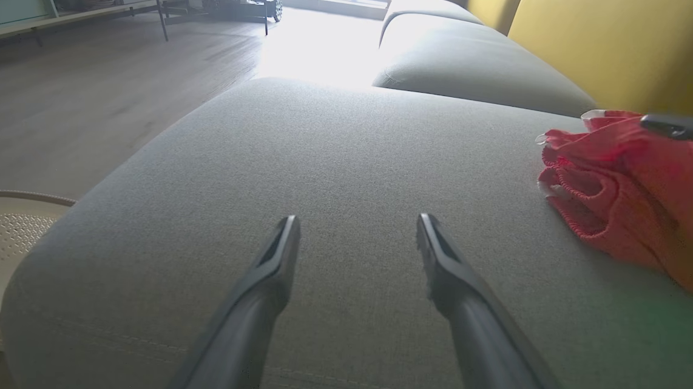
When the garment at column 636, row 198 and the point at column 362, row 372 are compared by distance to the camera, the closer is the point at column 362, row 372.
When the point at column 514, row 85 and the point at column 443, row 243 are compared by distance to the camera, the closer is the point at column 443, row 243.
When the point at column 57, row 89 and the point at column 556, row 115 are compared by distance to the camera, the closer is the point at column 556, row 115.
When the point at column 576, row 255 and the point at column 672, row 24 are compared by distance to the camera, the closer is the point at column 576, row 255.
